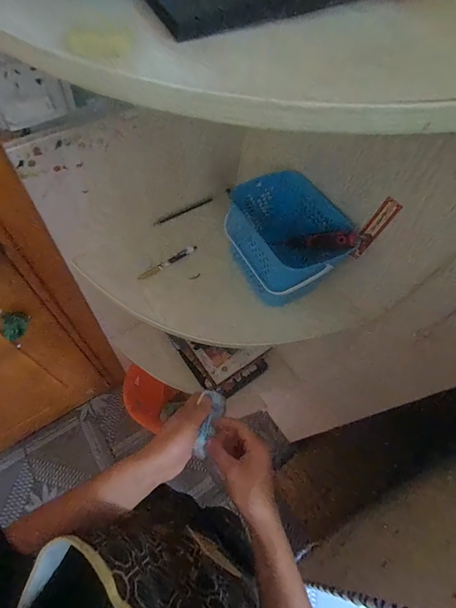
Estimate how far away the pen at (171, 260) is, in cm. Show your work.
Opposite edges: (138, 278), (197, 246)
True size across the view ≈ 13.7 cm
Size in the image = √((197 − 138)² + (278 − 246)²) = 67 px
Focal length ≈ 310 px
Depth = focal length × true size ÷ size in the image = 310 × 13.7 ÷ 67 = 63.4 cm
